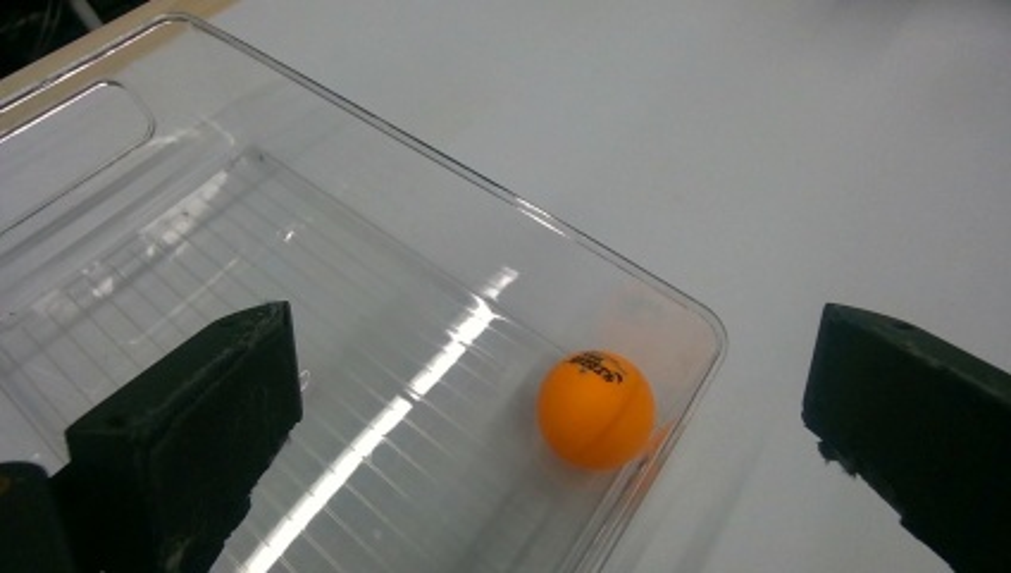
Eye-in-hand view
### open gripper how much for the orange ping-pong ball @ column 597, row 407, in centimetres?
3.8 centimetres

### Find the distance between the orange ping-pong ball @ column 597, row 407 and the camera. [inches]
6.5 inches

